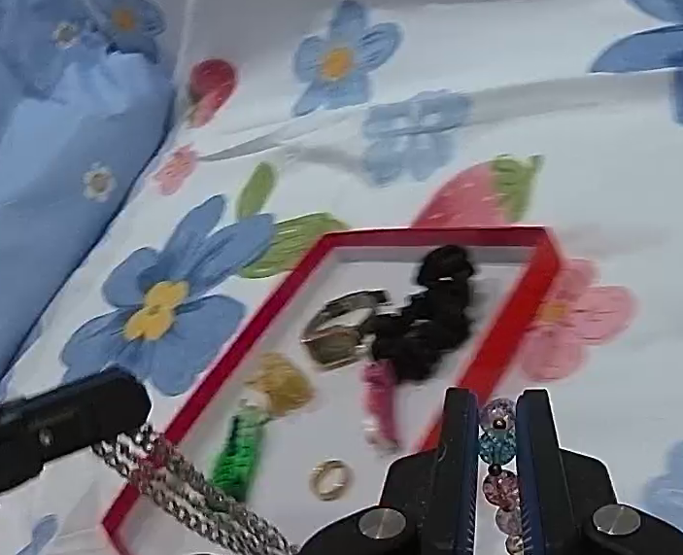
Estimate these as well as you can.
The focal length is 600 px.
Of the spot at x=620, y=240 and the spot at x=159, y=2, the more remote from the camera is the spot at x=159, y=2.
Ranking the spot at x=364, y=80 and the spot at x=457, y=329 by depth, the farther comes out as the spot at x=364, y=80.
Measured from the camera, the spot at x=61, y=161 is 76.1 cm away.
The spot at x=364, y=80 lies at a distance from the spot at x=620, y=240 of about 35.7 cm.
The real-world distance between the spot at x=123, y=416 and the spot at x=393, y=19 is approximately 50.6 cm.
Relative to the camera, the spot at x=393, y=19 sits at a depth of 57.2 cm.
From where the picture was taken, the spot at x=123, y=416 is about 18.9 cm away.
